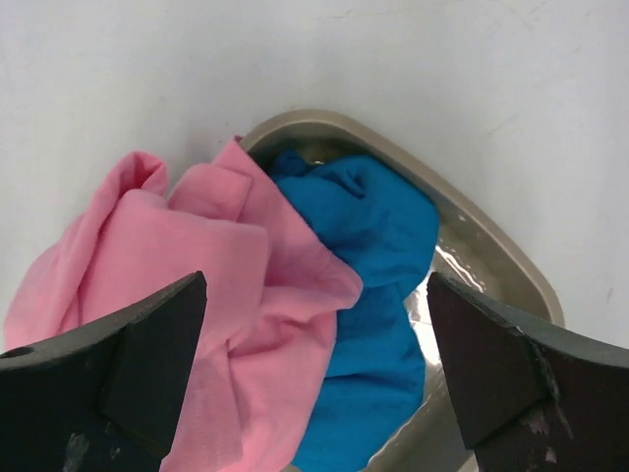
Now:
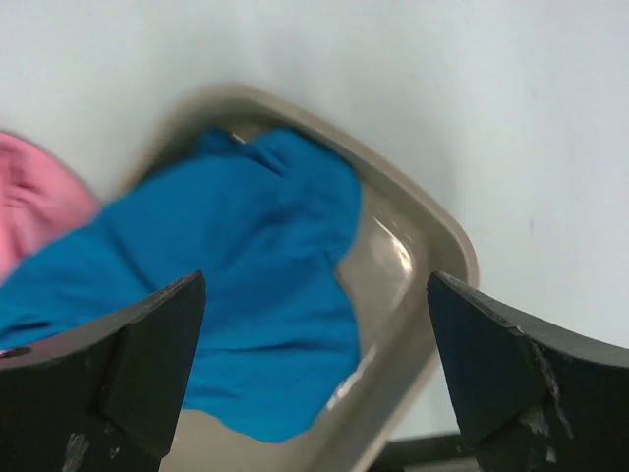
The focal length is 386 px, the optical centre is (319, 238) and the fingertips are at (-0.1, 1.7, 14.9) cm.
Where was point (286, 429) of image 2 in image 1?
[339, 466]
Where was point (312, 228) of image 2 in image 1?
[386, 258]
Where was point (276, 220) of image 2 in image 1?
[350, 245]
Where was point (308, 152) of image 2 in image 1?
[386, 178]
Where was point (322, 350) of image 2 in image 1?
[389, 386]
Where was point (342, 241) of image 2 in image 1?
[414, 274]
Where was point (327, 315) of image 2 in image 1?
[396, 349]
